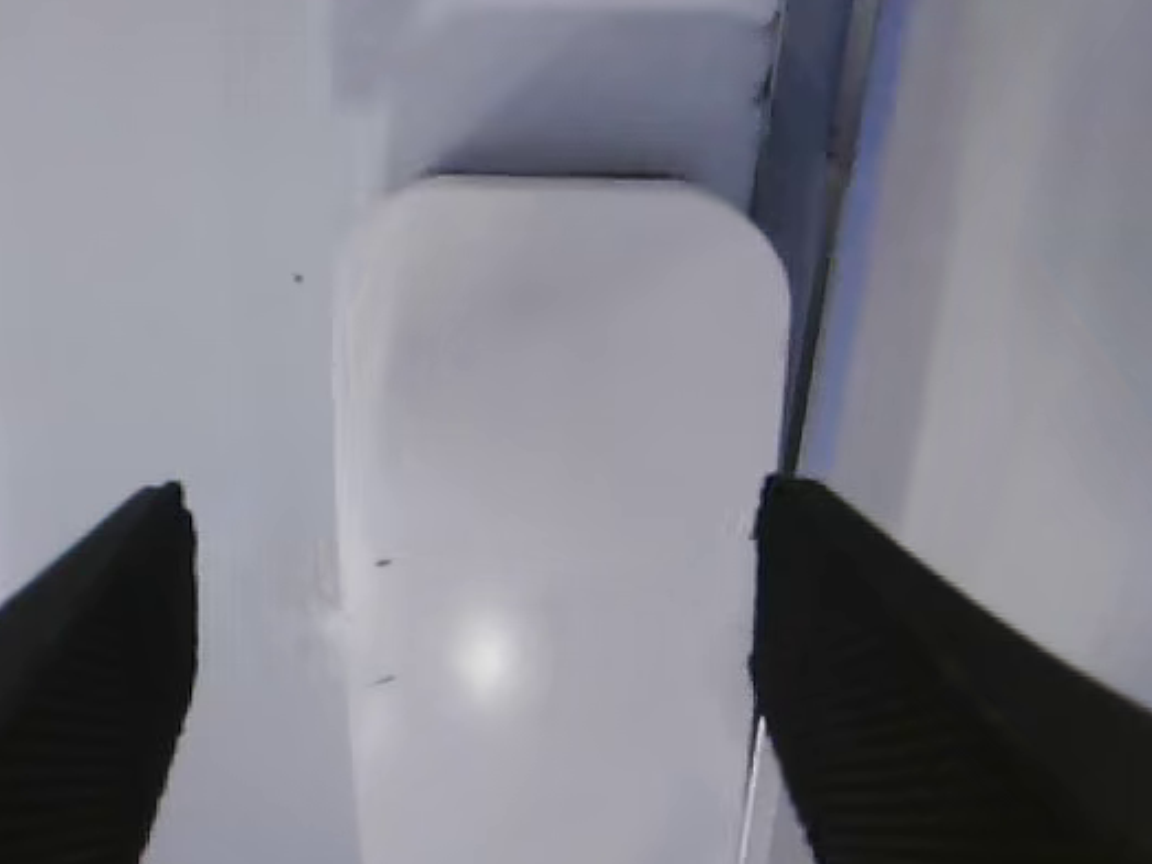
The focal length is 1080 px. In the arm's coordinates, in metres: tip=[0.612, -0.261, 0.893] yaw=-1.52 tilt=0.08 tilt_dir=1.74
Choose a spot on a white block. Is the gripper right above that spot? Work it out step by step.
White block: at (558, 519)
Going straight down, the gripper lands at: (485, 393)
Error right in the picture ≈ 0.011 m
Error up in the picture ≈ -0.021 m
Picture right, in the arm's axes = (cos(yaw), sin(yaw)) = (cos(-1.52), sin(-1.52)) = (0.051, -0.999)
Picture up, in the arm's axes = (-sin(yaw), cos(yaw)) = (0.999, 0.051)
Move = error right · picture right + error up · picture up = 0.011 · (0.051, -0.999) + (-0.021) · (0.999, 0.051) = (-0.020, -0.012) m
New position = tip + move = (0.612, -0.261) + (-0.020, -0.012) = (0.592, -0.273) m
Length of the move = √((-0.020)² + (-0.012)²) = 0.023 m
Lined up (within 0.02 m)? 0.023 ≥ 0.02, so no
